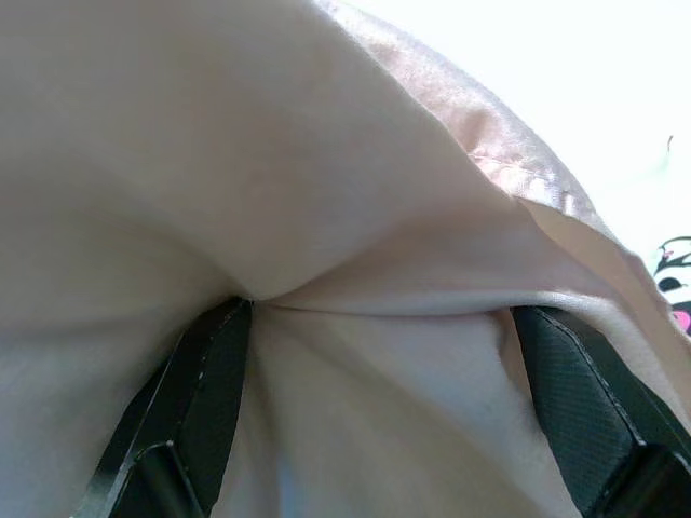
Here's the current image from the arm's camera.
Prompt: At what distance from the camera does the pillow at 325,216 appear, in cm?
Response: 8.4 cm

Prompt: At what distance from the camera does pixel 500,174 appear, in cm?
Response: 11.2 cm

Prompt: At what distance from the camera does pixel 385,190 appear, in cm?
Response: 8.2 cm

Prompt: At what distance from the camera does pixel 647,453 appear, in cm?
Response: 6.4 cm

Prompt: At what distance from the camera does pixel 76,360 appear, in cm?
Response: 7.2 cm

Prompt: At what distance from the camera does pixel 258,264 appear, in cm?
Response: 8.8 cm

